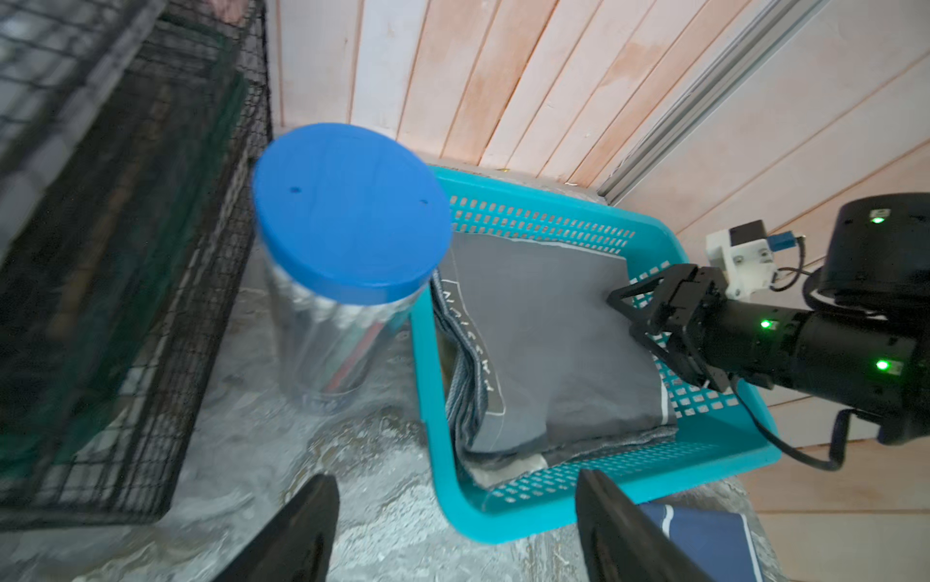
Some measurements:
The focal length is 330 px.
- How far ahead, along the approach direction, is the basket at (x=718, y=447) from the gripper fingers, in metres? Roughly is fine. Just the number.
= 0.15
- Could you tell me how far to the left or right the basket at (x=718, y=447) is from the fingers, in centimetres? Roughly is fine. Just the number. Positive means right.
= +24
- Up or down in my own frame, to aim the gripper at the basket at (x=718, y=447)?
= down
